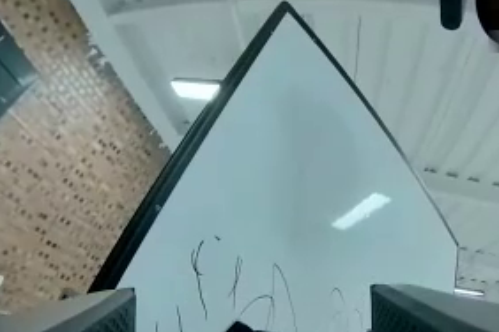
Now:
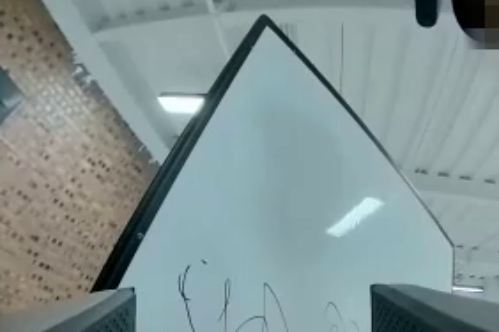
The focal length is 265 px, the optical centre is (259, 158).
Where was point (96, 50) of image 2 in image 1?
[111, 32]
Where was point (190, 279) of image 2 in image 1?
[202, 255]
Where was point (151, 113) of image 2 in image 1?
[163, 98]
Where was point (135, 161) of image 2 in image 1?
[145, 144]
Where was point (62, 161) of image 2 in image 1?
[74, 141]
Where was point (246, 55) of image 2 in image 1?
[265, 42]
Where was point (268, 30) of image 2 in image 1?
[288, 18]
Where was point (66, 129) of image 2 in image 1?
[78, 110]
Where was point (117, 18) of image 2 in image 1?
[134, 1]
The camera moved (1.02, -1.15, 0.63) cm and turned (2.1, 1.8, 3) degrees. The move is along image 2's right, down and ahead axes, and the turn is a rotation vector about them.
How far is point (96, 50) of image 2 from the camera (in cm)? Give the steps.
Same point in image 1: (111, 32)
Lens distortion: too large to triangulate
Estimated depth ≈ 211.1 cm
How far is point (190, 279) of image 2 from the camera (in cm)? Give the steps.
Same point in image 1: (202, 255)
Lens distortion: too large to triangulate
Estimated depth ≈ 27.3 cm
